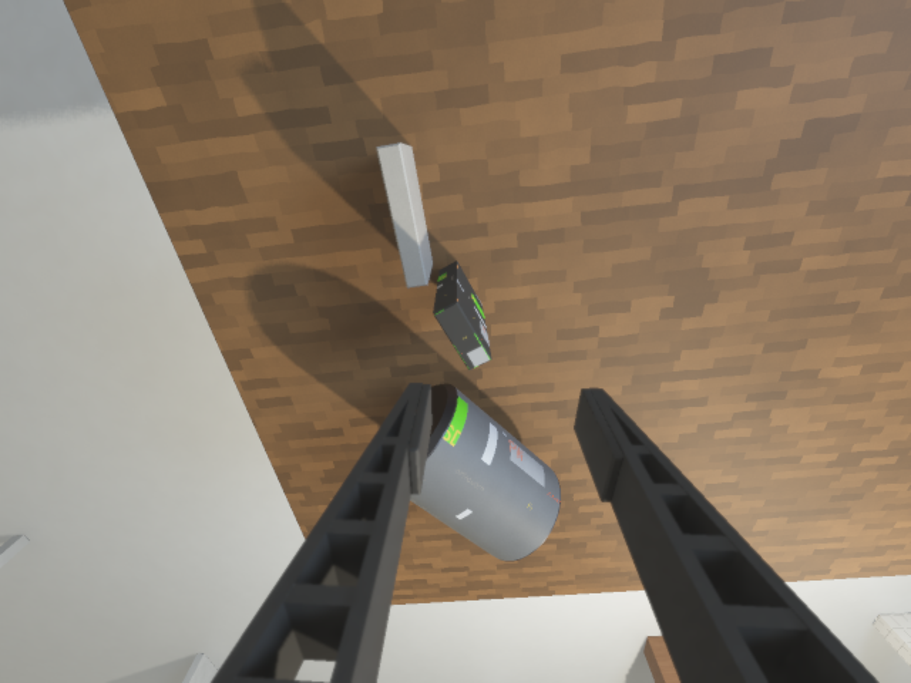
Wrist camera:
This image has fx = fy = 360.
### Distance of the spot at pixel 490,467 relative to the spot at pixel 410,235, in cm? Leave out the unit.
13.9

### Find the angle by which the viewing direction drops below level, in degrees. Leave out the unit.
63

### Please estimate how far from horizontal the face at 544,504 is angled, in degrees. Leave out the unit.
52

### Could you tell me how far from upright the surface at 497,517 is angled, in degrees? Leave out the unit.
75

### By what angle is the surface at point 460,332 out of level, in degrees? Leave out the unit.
0

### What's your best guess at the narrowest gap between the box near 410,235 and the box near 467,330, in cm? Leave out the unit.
0.6

